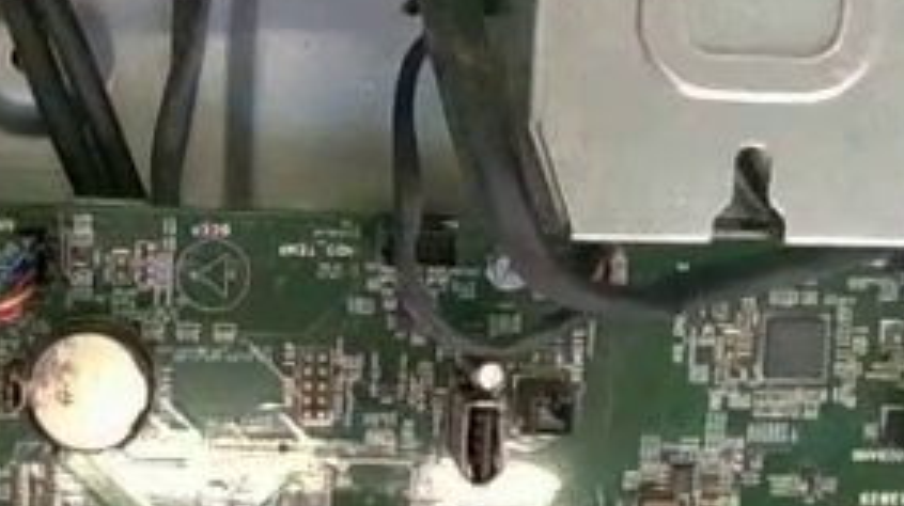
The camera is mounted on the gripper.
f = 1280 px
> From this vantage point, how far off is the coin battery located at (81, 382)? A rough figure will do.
approx. 21 centimetres
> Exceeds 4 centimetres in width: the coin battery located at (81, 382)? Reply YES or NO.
NO
